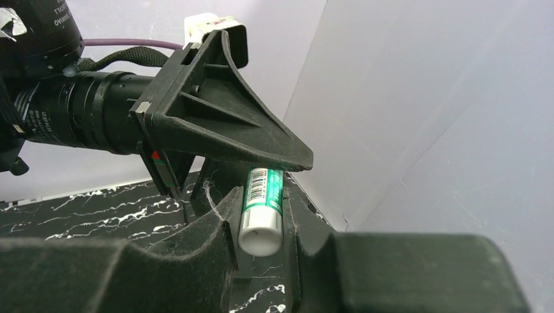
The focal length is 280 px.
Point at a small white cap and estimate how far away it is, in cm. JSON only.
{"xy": [260, 233], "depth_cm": 12.1}
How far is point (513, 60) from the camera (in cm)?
45.1
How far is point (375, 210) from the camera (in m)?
0.71
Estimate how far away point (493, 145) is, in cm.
49.2
